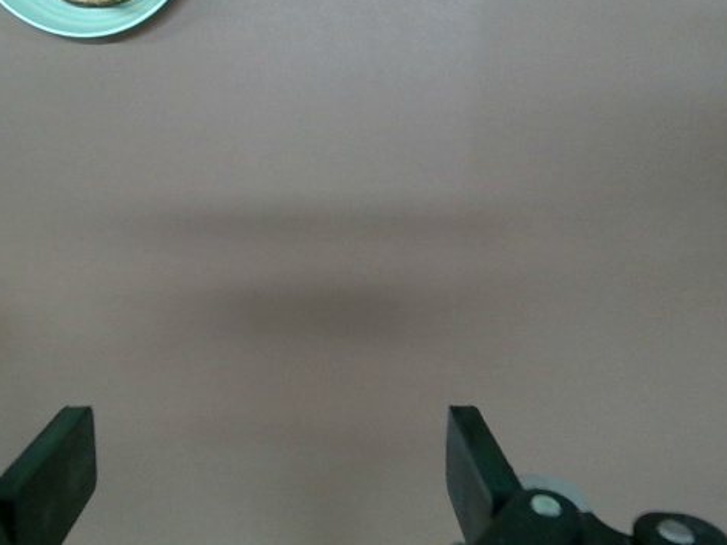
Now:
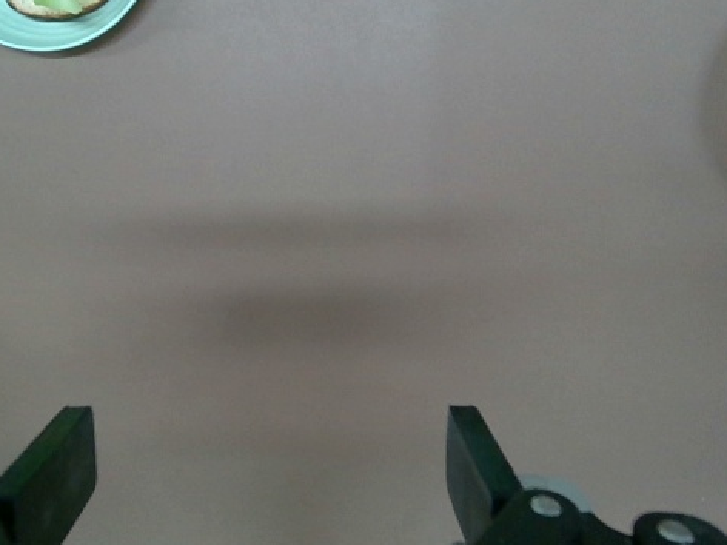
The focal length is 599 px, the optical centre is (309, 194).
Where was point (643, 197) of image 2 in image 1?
[690, 196]
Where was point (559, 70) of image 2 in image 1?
[607, 63]
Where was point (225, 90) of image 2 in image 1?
[264, 79]
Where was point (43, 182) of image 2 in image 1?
[81, 168]
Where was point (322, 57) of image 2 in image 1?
[363, 47]
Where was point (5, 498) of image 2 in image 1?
on the gripper
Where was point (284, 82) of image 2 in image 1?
[324, 72]
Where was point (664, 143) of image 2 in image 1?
[714, 141]
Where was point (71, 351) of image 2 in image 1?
[105, 338]
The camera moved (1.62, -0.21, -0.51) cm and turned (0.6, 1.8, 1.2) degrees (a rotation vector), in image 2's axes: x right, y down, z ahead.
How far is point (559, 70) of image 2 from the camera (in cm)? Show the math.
Match in image 1: (607, 63)
Lens distortion: small
Without the rotation = (607, 63) rotated by (-0.6, -1.8, -1.2) degrees = (581, 66)
Parallax in x = 581 - 559 = 22 px
Pixels from centre = 581 - 309 = 272 px
Depth = (focal length × move right - pixels from centre × move ahead) / parallax = (599 × 1.62 - 272 × (-0.51)) / 22 = (970.38 - (-138.72)) / 22 = 1109.1 / 22 = 50.4 cm
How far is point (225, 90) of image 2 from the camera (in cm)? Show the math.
Match in image 1: (264, 79)
Lens distortion: small
Without the rotation = (264, 79) rotated by (-0.6, -1.8, -1.2) degrees = (243, 86)
Parallax in x = 243 - 225 = 18 px
Pixels from centre = 243 - 309 = -66 px
Depth = (focal length × move right - pixels from centre × move ahead) / parallax = (599 × 1.62 - (-66) × (-0.51)) / 18 = (970.38 - 33.66) / 18 = 936.72 / 18 = 52.0 cm
